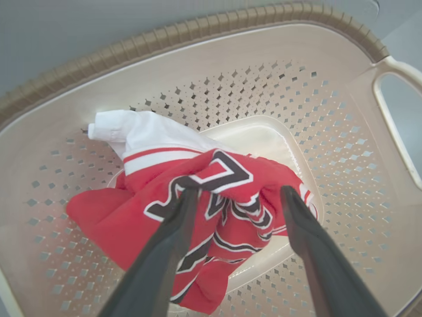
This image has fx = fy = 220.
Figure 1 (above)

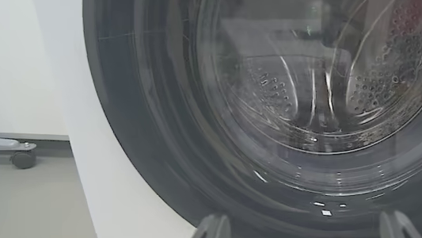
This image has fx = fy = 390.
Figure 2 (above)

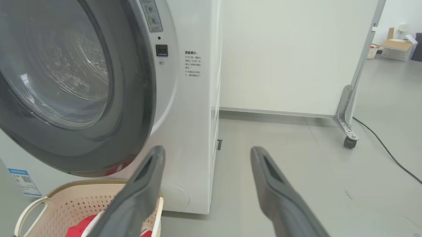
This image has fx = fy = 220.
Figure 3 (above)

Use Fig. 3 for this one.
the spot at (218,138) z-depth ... 92.3 cm
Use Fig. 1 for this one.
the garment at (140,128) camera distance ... 14.3 cm
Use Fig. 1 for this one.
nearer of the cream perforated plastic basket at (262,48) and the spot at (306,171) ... the cream perforated plastic basket at (262,48)
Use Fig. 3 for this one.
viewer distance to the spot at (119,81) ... 30.5 cm
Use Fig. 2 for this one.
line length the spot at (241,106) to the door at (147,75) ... 10.0 cm
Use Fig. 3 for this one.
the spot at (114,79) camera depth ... 31.1 cm
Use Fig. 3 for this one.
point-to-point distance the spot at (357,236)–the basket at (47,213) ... 74.8 cm
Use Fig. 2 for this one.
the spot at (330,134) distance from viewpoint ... 42.6 cm
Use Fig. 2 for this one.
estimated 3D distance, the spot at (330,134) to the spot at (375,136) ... 5.2 cm
